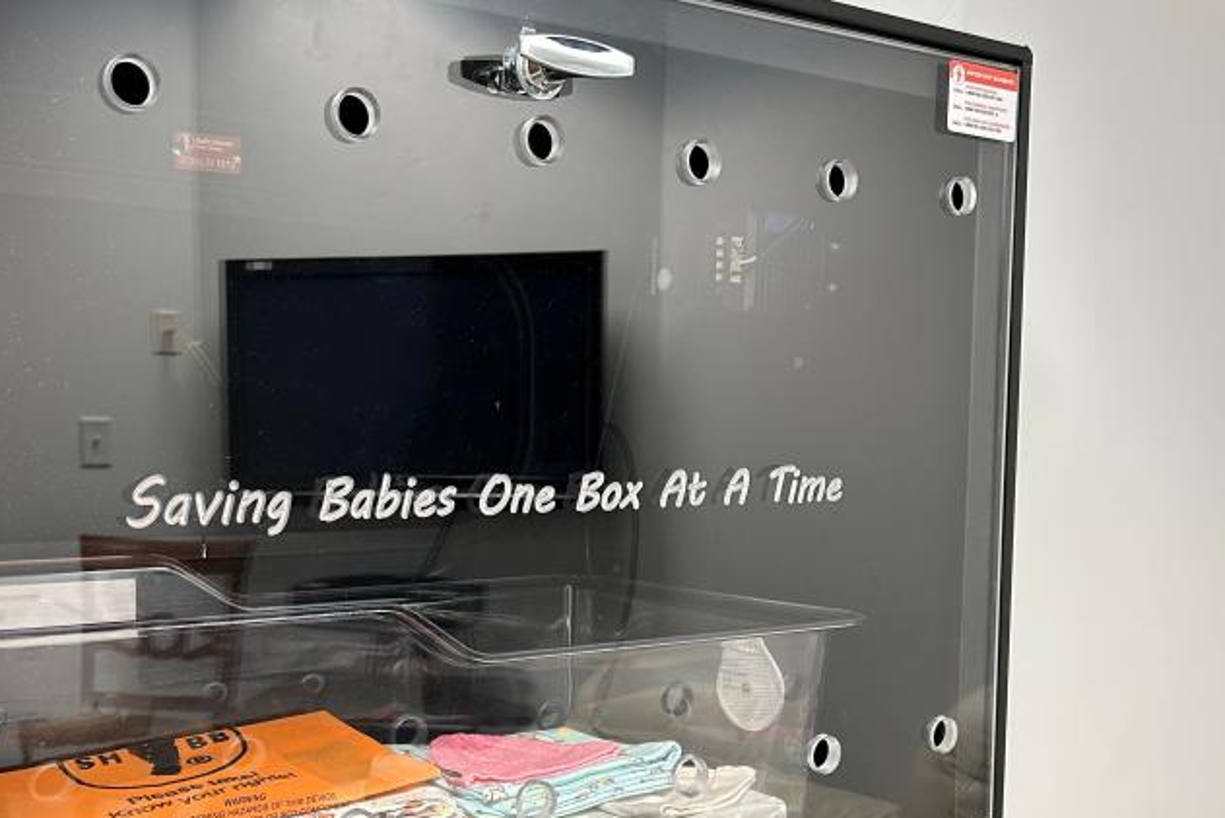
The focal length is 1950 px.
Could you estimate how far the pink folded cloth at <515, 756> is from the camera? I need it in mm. 1511 mm.
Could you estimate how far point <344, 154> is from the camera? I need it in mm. 1390 mm.
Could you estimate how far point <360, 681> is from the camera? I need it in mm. 1448 mm.
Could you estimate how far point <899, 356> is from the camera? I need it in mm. 1702 mm.
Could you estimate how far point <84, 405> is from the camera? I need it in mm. 1304 mm.
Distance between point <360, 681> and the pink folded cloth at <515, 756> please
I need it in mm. 147 mm.
